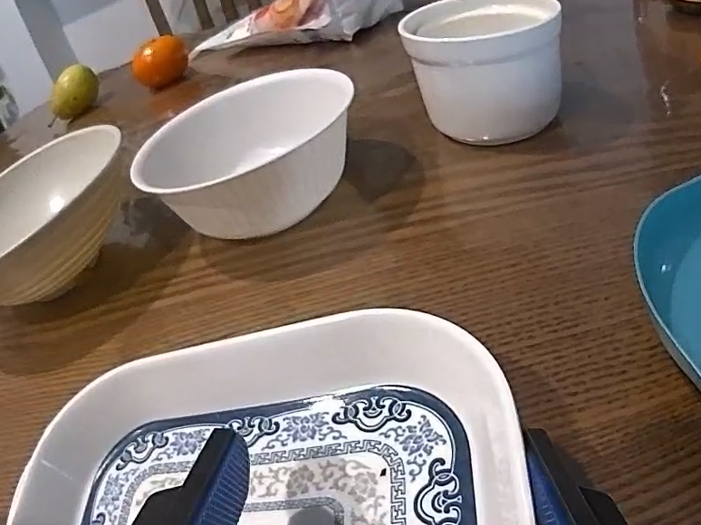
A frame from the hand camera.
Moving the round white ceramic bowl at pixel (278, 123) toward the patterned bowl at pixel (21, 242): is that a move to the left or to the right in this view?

left

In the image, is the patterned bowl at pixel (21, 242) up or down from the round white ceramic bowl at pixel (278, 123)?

down

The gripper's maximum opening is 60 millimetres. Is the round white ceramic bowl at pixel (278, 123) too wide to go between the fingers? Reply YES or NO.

YES

